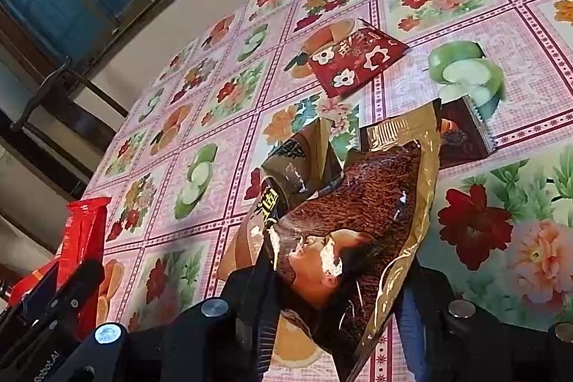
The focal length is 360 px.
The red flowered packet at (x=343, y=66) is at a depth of 28.0 centimetres.
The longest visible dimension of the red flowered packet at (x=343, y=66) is 6.5 centimetres.
